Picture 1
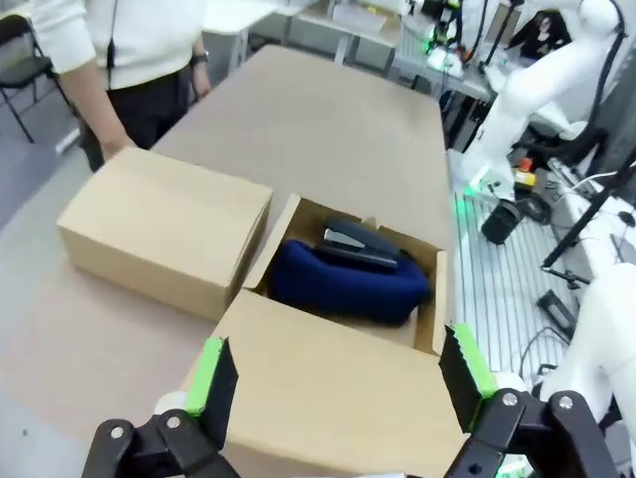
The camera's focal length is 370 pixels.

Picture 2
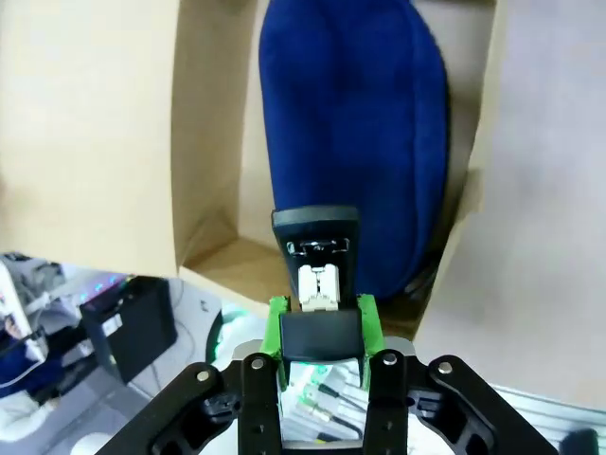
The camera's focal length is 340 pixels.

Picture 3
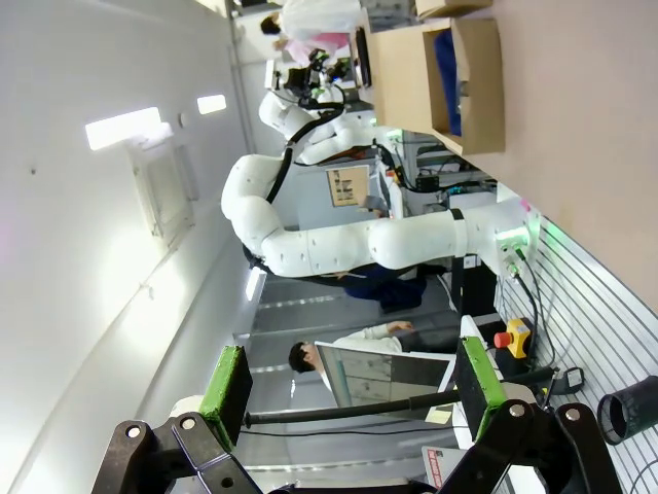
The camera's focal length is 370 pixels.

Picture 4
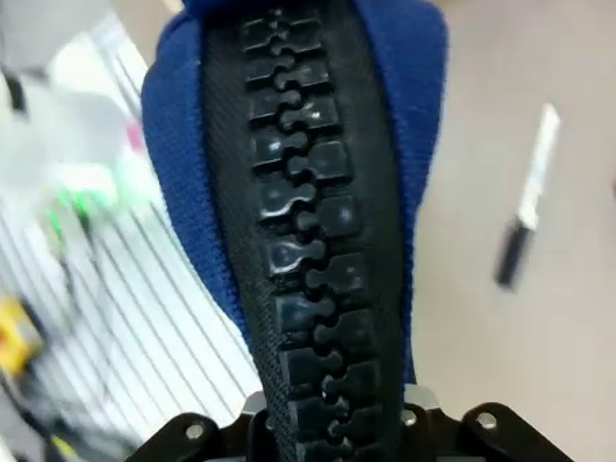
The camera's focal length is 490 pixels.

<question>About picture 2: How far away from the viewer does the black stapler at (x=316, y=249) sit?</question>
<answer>4.8 inches</answer>
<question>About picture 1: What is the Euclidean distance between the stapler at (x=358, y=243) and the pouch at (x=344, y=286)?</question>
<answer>3.2 inches</answer>
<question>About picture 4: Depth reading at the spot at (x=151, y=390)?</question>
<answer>23.4 inches</answer>
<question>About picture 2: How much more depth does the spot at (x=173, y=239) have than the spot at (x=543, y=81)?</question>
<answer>3.0 inches</answer>
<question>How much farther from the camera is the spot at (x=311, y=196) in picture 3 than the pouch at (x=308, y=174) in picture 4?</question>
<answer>203.8 inches</answer>
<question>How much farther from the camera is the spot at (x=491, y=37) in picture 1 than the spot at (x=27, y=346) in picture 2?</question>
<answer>25.7 inches</answer>
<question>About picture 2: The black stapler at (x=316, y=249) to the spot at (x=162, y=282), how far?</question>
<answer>81.5 inches</answer>
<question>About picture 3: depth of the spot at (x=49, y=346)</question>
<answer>59.4 inches</answer>
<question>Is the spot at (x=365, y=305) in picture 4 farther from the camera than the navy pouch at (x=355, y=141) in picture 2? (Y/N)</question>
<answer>N</answer>
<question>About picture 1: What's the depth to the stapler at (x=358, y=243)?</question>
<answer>20.3 inches</answer>
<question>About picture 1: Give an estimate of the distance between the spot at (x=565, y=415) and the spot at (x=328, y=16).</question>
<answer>87.9 inches</answer>
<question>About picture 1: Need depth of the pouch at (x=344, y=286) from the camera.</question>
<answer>18.1 inches</answer>
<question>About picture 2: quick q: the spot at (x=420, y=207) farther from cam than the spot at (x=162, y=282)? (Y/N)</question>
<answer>N</answer>
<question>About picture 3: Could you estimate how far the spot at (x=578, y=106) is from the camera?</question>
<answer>14.2 inches</answer>
